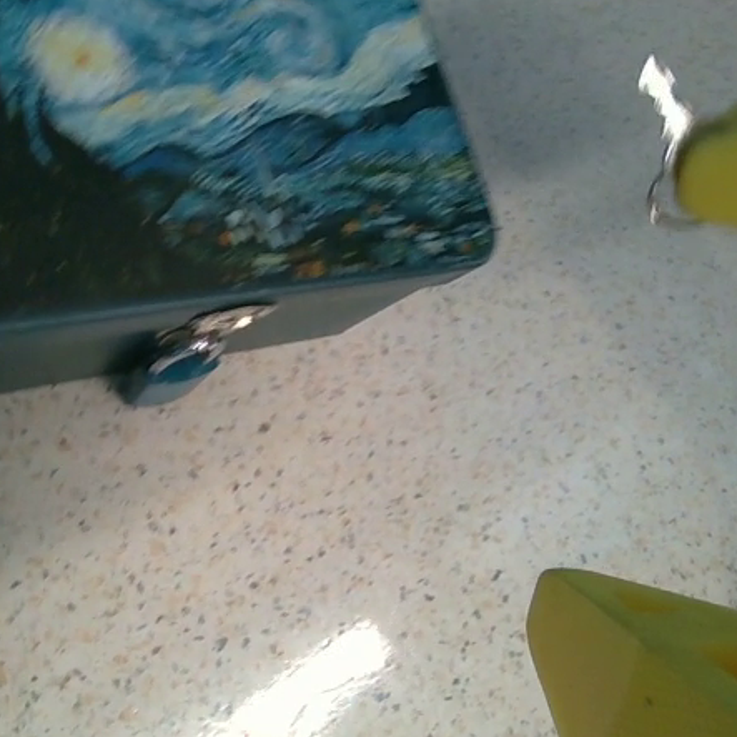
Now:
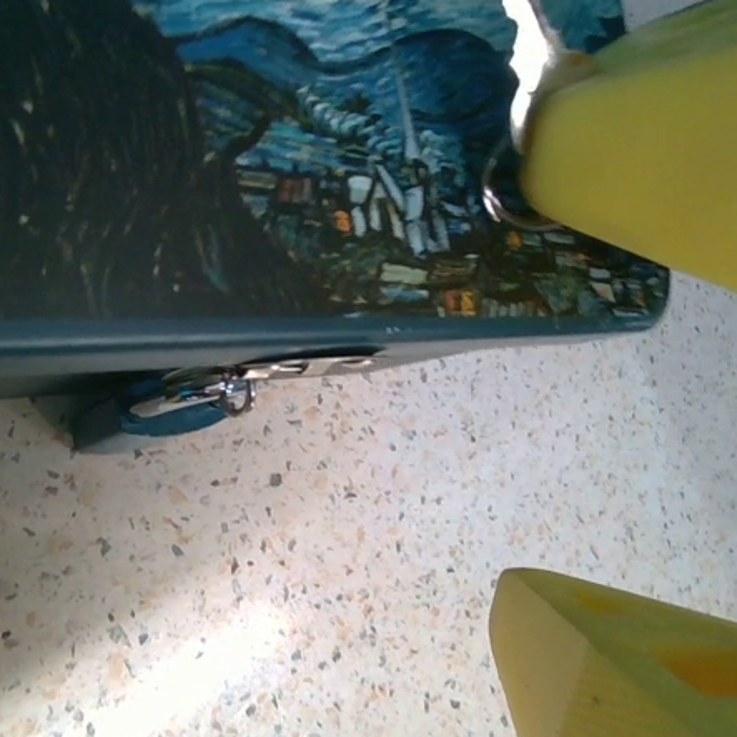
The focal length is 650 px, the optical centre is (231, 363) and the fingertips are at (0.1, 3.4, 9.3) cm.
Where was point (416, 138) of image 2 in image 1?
[272, 182]
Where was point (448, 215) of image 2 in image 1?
[301, 220]
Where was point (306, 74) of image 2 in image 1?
[197, 164]
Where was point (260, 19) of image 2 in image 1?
[165, 144]
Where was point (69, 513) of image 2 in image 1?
[117, 449]
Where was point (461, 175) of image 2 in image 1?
[309, 195]
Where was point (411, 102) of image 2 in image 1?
[267, 162]
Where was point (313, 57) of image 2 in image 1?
[200, 155]
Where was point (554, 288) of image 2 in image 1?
[387, 251]
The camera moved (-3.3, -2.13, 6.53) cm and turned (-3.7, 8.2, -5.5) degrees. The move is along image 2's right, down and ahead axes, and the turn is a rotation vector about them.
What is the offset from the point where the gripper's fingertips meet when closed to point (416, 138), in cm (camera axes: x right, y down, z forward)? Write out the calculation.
In image 1: (272, 182)
Lens distortion: small
Without the rotation = (272, 182) rotated by (3.7, -8.2, 5.5) degrees = (198, 136)
Disparity in x = 198 - 416 = -218 px
Pixels from centre = 198 - 231 = -33 px
Depth = (focal length * move right - pixels from centre * move ahead) / disparity = (650 * (-3.3) - (-33) * 6.53) / (-218) = (-2145 - (-215.49)) / (-218) = -1929.51 / (-218) = 8.9 cm
Right of the camera = (x - centre x) * depth / focal length = (416 - 231) * 8.9 / 650 = 2.5 cm
Down from the camera = (y - centre y) * depth / focal length = (138 - 363) * 8.9 / 650 = -3.1 cm
From the fingertips = (right, down, depth) - fingertips = (2.5, -3.1, 8.9) - (0.1, 3.4, 9.3) = (2.4, -6.5, -0.4) cm
Between the fingers? no
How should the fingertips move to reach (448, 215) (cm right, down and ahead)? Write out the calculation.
In image 1: (301, 220)
Lens distortion: small
Without the rotation = (301, 220) rotated by (3.7, -8.2, 5.5) degrees = (224, 179)
Disparity in x = 224 - 448 = -224 px
Pixels from centre = 224 - 231 = -7 px
Depth = (focal length * move right - pixels from centre * move ahead) / disparity = (650 * (-3.3) - (-7) * 6.53) / (-224) = (-2145 - (-45.71)) / (-224) = -2099.29 / (-224) = 9.4 cm
Right of the camera = (x - centre x) * depth / focal length = (448 - 231) * 9.4 / 650 = 3.1 cm
Down from the camera = (y - centre y) * depth / focal length = (215 - 363) * 9.4 / 650 = -2.1 cm
From the fingertips = (right, down, depth) - fingertips = (3.1, -2.1, 9.4) - (0.1, 3.4, 9.3) = (3.0, -5.5, 0.1) cm
Between the fingers? no
